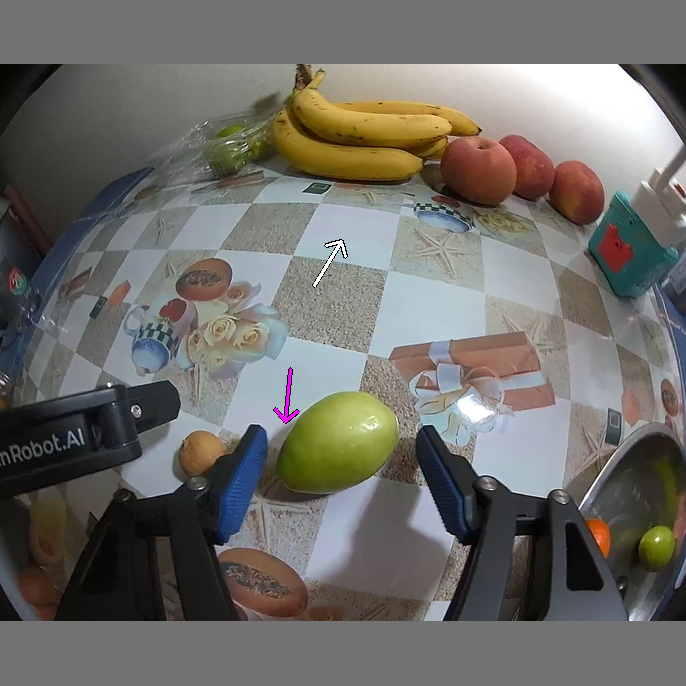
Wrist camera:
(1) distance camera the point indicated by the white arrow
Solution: Approximately 189 mm.
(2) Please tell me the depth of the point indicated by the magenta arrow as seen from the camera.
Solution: That's 135 mm.
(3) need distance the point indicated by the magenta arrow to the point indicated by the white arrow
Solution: I get 130 mm.
